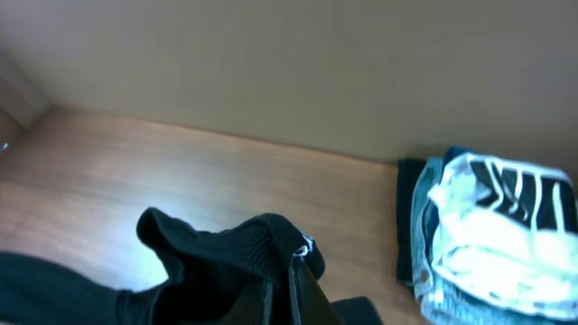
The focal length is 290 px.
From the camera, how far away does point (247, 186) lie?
0.65 meters

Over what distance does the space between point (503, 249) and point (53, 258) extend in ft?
2.61

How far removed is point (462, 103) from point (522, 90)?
7.3 cm

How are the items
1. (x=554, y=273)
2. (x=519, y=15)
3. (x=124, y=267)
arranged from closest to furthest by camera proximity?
1. (x=519, y=15)
2. (x=554, y=273)
3. (x=124, y=267)

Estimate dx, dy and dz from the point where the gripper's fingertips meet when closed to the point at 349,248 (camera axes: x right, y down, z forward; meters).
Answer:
(0.118, 0.126, 0.445)

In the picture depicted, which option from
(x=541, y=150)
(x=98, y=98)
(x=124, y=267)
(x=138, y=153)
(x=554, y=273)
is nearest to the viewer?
(x=554, y=273)

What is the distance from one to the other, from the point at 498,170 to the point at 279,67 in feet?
1.23

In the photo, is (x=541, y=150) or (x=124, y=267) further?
(x=124, y=267)

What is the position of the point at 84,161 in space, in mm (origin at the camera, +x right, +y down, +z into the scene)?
(-523, -2, 753)

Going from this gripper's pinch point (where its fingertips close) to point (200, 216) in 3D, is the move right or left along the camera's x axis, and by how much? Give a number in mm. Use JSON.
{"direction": "left", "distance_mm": 179}

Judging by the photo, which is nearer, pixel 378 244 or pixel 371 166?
pixel 378 244

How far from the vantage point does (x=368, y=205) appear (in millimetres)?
587

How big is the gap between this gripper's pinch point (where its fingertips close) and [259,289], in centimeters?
2.8

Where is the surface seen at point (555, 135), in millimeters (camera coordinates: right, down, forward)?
(419, -40, 450)

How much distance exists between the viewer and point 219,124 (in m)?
0.72

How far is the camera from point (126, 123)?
0.82 metres

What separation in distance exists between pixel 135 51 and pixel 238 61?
240 mm

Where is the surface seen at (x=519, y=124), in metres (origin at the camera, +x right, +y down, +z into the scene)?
(0.364, -0.059, 0.451)

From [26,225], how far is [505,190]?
928 mm

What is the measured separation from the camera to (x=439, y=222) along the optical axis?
1.424ft

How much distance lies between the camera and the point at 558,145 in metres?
0.46

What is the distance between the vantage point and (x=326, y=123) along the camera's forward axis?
593 mm

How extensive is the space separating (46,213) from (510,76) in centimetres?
93.1

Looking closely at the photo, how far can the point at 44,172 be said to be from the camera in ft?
2.45

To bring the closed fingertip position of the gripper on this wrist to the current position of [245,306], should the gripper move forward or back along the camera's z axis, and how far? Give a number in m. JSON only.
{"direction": "back", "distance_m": 0.034}

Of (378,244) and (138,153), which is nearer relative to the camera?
(378,244)

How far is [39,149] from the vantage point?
801mm
